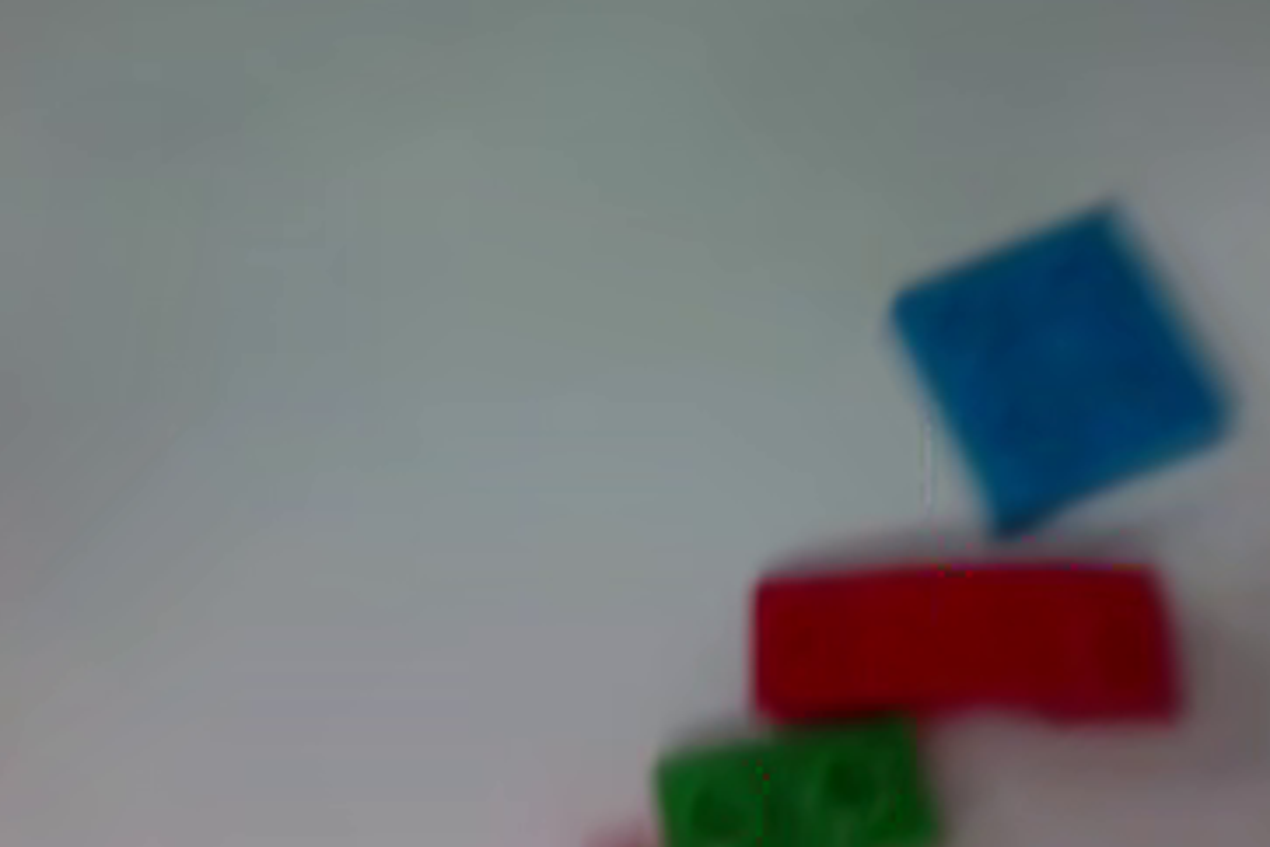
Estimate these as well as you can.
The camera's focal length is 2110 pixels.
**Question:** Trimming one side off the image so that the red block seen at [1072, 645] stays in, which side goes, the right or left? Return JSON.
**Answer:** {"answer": "left"}

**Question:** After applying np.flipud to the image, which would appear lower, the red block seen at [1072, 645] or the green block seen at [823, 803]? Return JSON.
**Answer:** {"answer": "the red block"}

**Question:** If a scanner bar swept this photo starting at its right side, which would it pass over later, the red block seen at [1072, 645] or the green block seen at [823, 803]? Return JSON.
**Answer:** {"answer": "the green block"}

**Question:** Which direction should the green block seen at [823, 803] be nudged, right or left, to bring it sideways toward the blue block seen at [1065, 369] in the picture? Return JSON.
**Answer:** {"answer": "right"}

